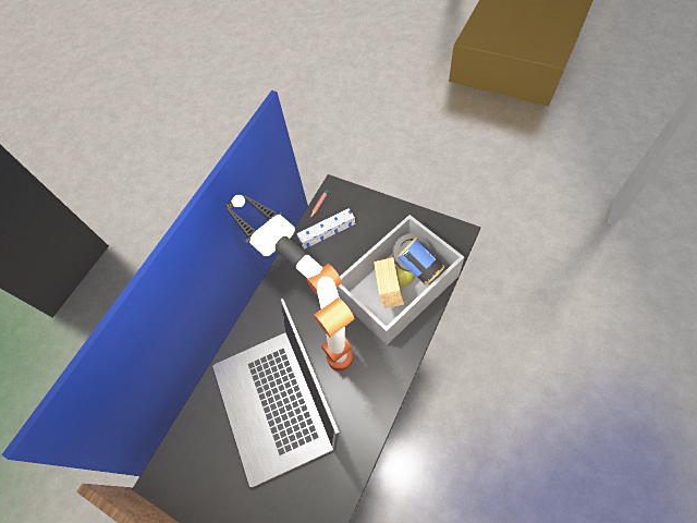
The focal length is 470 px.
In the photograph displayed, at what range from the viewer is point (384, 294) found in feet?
4.049

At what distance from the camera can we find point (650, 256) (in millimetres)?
2288

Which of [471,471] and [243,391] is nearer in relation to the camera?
[243,391]

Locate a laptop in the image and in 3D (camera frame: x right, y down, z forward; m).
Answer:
(276, 406), at (-0.196, 0.392, 1.256)

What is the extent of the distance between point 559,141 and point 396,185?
2.991ft

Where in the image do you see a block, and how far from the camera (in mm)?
(389,282), 1243 mm

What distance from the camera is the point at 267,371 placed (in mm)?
1303

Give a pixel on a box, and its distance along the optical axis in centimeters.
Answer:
(326,228), 147.0 centimeters

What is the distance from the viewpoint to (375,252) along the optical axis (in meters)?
1.349

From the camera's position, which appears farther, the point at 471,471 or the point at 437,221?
the point at 471,471

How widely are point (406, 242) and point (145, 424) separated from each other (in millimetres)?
975

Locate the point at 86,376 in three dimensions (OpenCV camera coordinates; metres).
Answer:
(-0.624, 0.274, 1.078)

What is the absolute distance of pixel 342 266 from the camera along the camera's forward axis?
145.1 centimetres

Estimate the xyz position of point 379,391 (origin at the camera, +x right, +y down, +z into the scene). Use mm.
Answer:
(82, 349, 1268)

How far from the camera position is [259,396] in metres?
1.272

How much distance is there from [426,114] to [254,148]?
1.687m

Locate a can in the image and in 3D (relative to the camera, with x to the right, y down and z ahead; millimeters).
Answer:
(420, 262), at (189, 2, 1252)

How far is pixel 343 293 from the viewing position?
1304mm

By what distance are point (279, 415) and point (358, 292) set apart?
1.365 feet

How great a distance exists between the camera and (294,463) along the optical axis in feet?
3.898

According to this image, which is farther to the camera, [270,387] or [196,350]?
[196,350]
